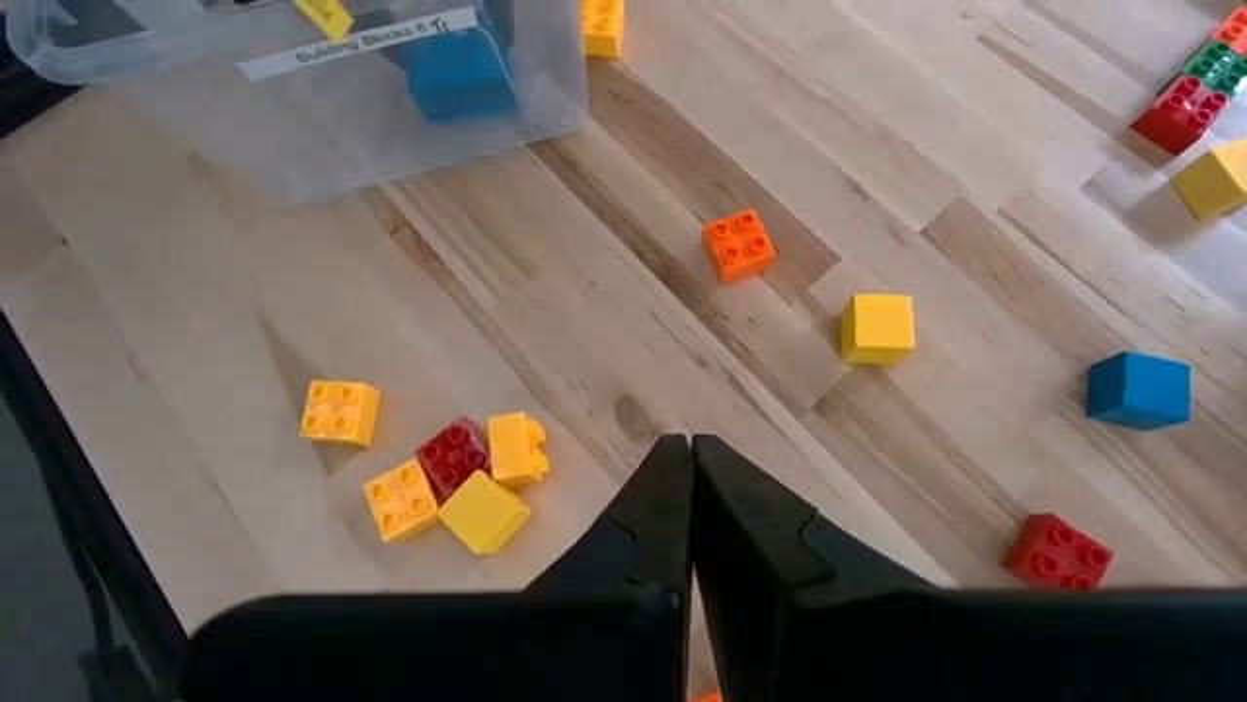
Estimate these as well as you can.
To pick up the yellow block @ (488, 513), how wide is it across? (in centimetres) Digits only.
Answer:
3.3
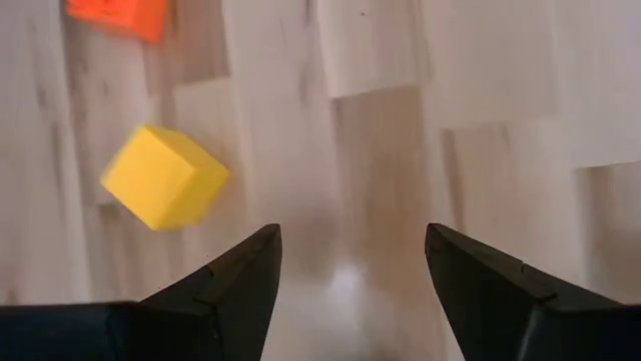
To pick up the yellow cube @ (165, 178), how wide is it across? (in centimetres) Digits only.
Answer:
4.1
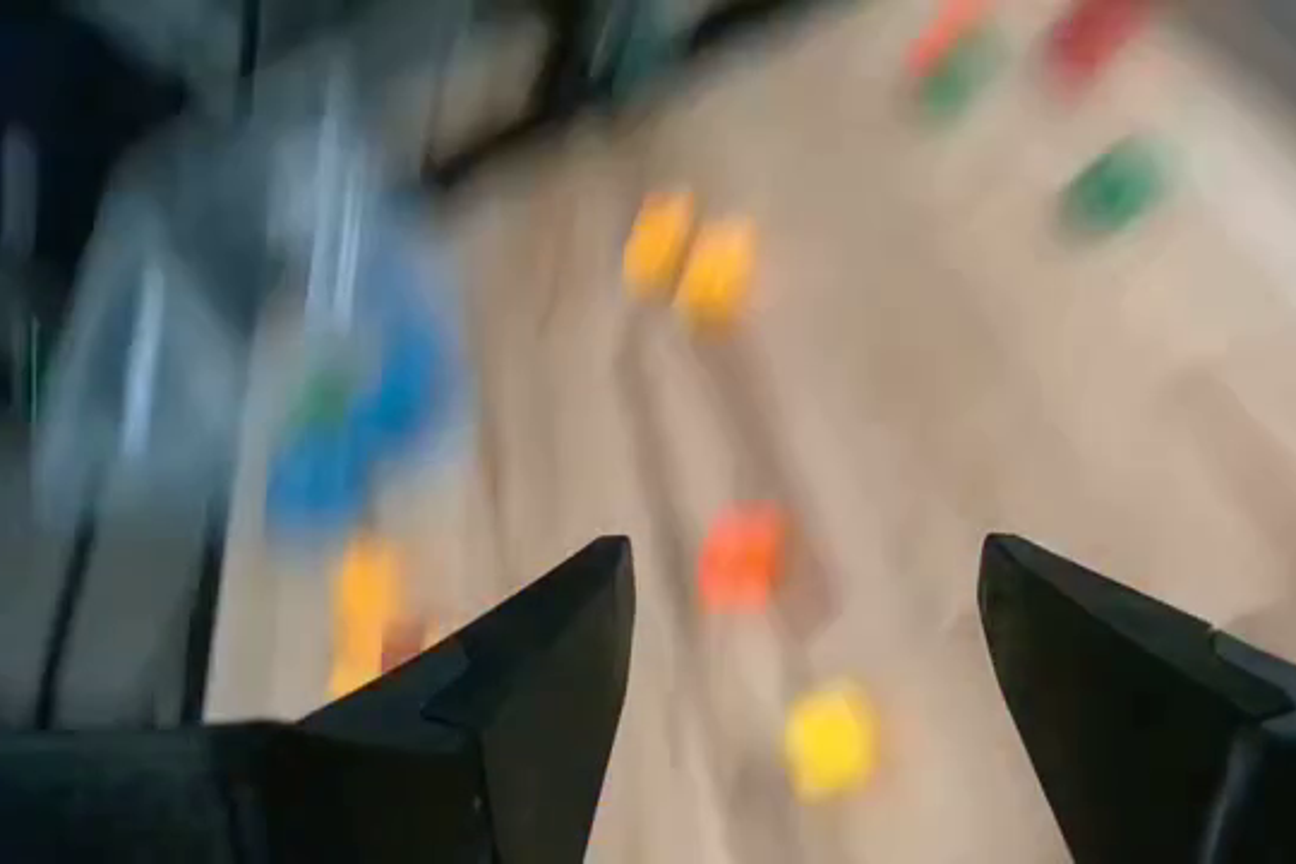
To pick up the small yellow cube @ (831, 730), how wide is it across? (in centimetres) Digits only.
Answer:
3.8
